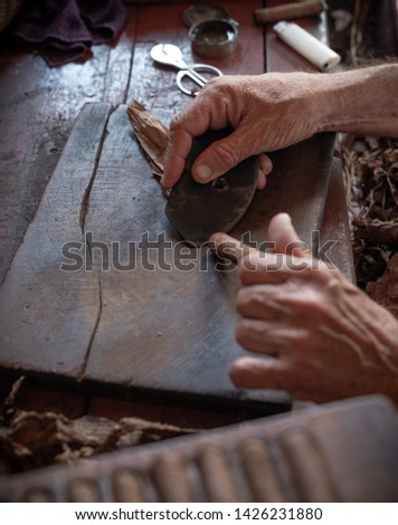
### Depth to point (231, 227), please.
851 mm

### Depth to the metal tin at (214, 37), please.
1093 mm

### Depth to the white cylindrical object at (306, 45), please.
1077 mm

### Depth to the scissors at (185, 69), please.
1054 mm

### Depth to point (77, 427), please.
761 mm

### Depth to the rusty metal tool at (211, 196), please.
860 mm

